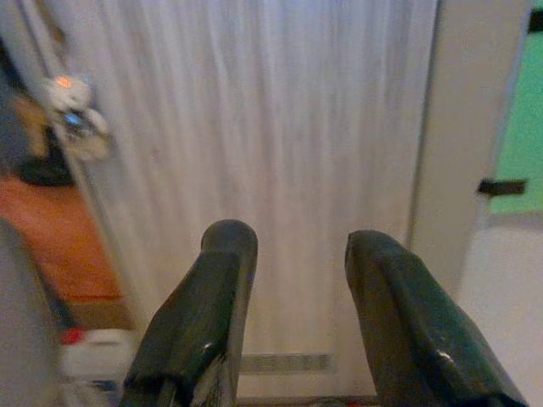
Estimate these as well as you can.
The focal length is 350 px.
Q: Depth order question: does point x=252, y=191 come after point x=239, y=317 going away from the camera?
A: Yes
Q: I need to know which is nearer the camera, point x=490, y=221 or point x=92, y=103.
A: The closer one is point x=490, y=221.
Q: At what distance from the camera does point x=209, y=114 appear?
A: Point x=209, y=114 sits about 18.0in away.
